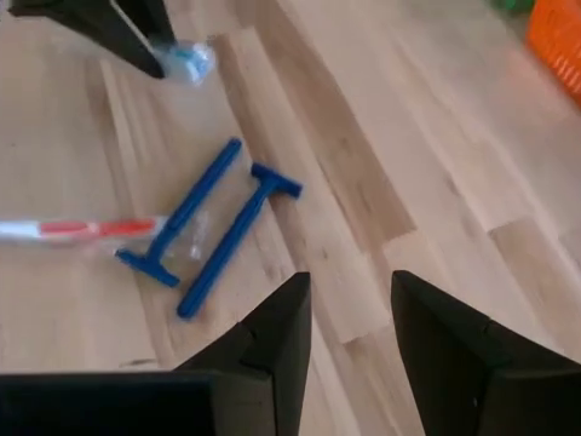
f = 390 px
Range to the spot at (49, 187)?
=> 286 millimetres.
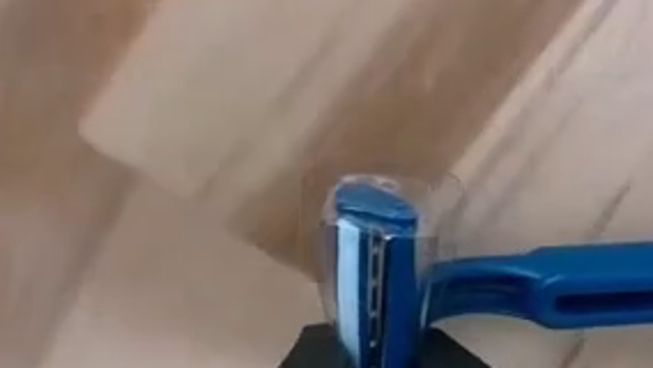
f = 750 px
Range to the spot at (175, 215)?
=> 97 millimetres.
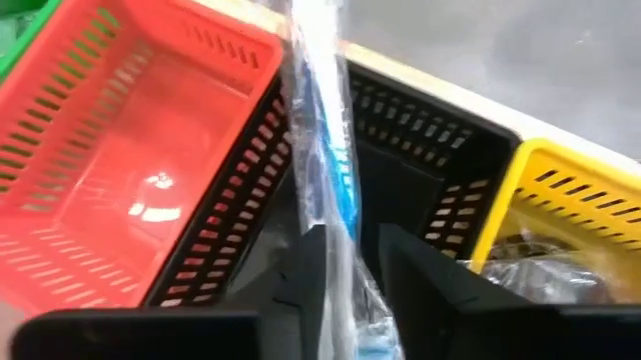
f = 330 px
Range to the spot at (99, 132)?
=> 197 millimetres.
